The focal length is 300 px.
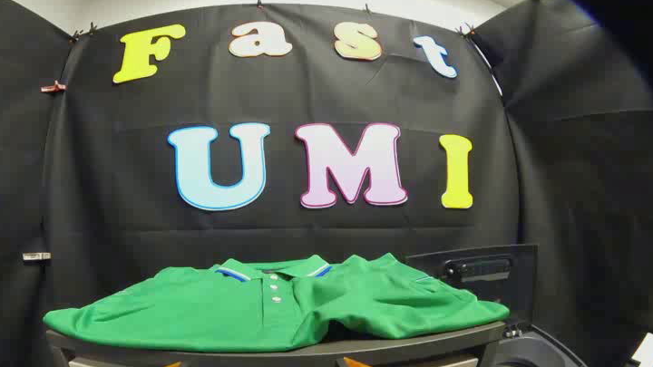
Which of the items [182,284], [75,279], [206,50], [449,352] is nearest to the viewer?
[449,352]

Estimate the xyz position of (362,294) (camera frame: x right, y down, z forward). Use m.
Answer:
(0.036, 0.111, 0.249)

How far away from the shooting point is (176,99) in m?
0.883

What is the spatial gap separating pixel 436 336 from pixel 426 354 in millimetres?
17

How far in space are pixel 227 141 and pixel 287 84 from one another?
0.318 m

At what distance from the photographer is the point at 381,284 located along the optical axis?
28.2 centimetres

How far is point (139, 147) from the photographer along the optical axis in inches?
32.50

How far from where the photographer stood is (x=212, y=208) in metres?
0.849

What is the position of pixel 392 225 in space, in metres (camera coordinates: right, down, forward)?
(0.222, 0.150, 0.971)

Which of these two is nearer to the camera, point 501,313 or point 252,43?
point 501,313

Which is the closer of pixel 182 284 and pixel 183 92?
pixel 182 284

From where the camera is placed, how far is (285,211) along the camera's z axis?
2.966 feet

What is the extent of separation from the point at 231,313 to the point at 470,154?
1.126m

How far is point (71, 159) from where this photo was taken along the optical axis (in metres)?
0.758

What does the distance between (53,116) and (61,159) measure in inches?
9.20

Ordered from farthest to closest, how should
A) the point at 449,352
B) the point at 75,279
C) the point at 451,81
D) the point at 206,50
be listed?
the point at 451,81 > the point at 206,50 > the point at 75,279 > the point at 449,352

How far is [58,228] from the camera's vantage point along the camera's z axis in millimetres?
697

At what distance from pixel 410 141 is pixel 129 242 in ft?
3.371

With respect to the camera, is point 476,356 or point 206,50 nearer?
point 476,356

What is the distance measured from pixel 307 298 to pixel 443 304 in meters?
0.127

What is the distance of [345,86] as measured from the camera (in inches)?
40.66

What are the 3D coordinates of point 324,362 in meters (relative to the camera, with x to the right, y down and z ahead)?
(0.004, 0.134, 0.165)

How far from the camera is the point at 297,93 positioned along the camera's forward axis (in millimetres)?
986
